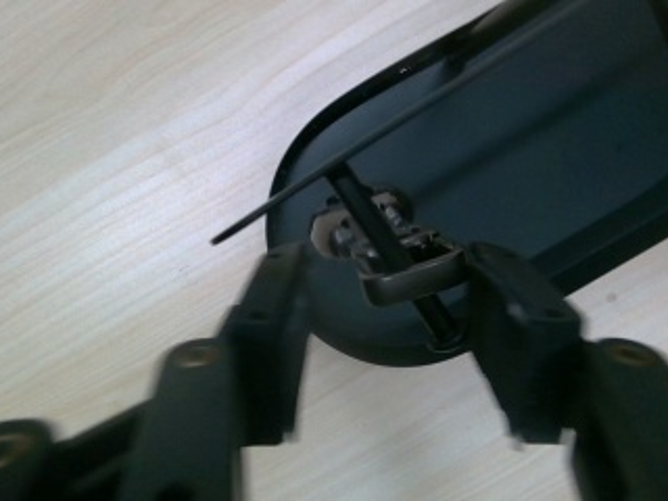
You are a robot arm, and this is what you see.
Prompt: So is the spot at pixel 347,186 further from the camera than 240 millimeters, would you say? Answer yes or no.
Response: No.

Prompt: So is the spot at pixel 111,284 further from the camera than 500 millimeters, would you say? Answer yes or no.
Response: No.

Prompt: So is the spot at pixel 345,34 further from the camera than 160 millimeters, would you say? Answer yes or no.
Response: Yes.

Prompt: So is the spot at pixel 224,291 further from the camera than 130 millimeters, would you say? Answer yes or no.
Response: Yes.

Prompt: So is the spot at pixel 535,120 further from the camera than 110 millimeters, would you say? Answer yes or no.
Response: Yes.

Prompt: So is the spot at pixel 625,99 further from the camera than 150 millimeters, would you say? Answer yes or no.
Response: Yes.

